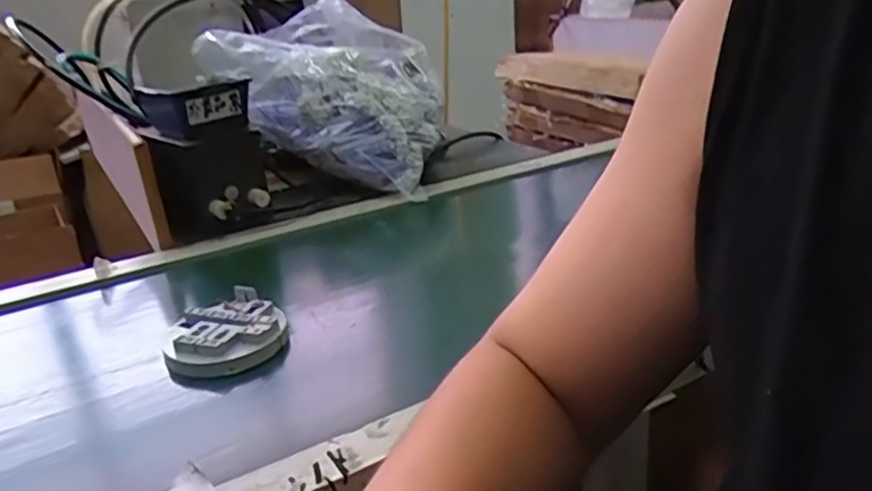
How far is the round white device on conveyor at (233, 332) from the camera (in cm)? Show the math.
Endpoints: (167, 368), (281, 309)
Real size ≈ 11.2 cm
Size in the image = sqrt((281 - 167)^2 + (368 - 309)^2) = 128 px
Focal length ≈ 690 px
Distance from the camera = focal length * real size / size in the image = 690 * 11.2 / 128 = 60.4 cm
